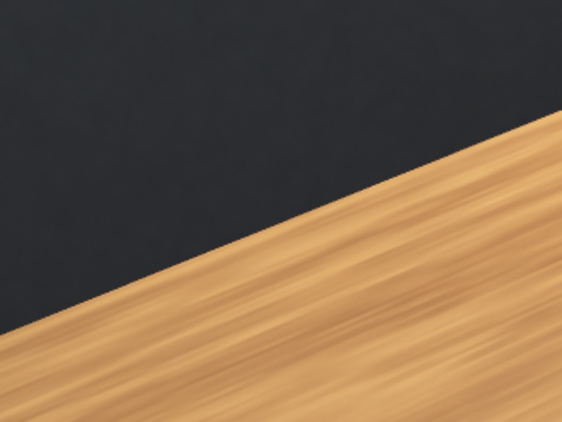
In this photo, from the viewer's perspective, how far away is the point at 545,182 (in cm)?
71.6

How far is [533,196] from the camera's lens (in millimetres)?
710

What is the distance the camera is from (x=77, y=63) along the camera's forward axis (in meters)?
0.962

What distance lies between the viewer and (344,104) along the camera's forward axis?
1.066 metres
